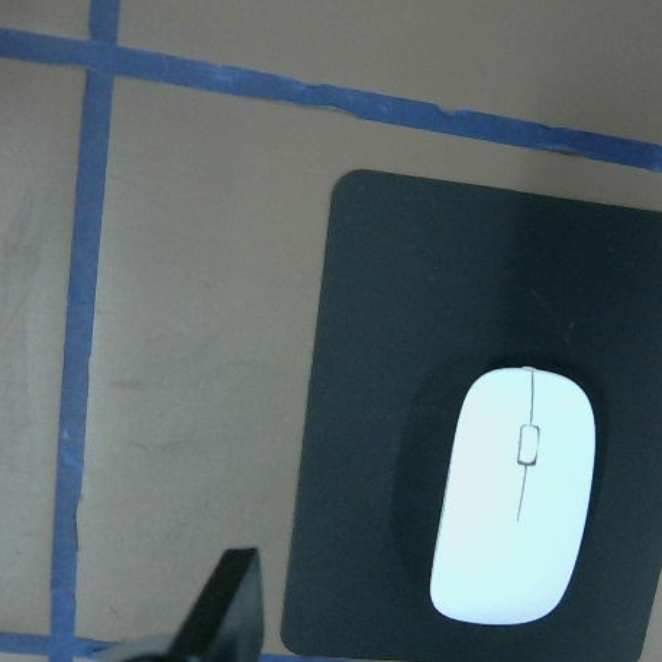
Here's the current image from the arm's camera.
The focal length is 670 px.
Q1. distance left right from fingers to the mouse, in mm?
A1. 32 mm to the right.

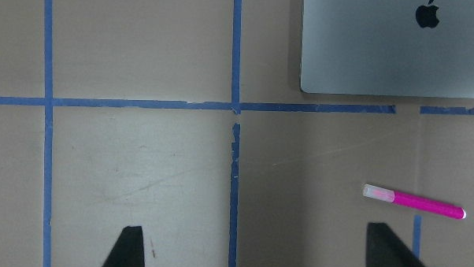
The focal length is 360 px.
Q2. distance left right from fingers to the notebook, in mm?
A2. 196 mm to the right.

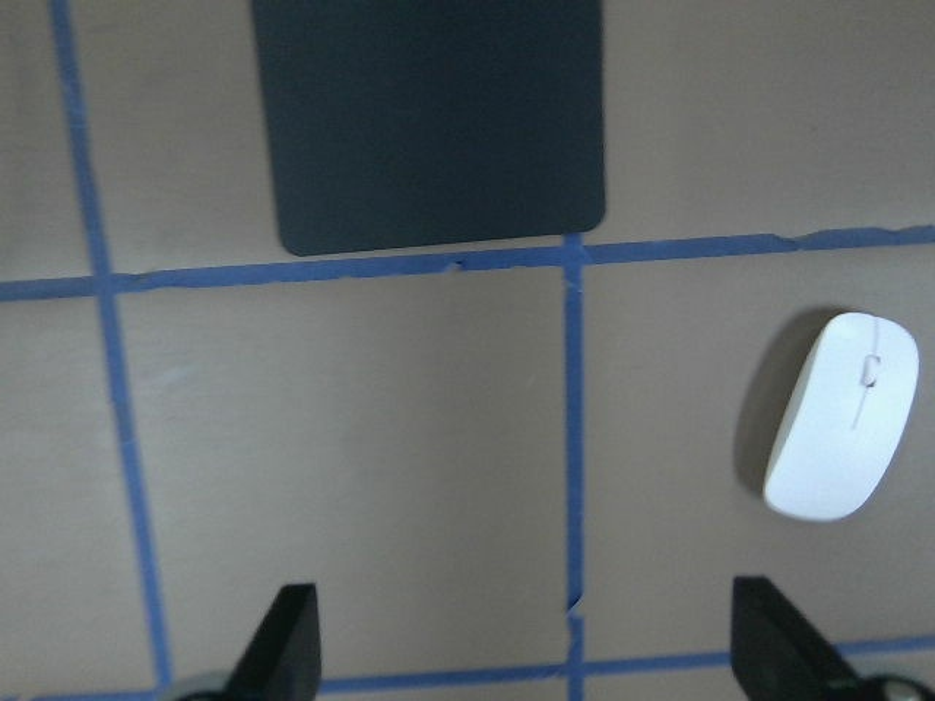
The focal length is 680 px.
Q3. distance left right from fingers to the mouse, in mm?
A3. 177 mm to the right.

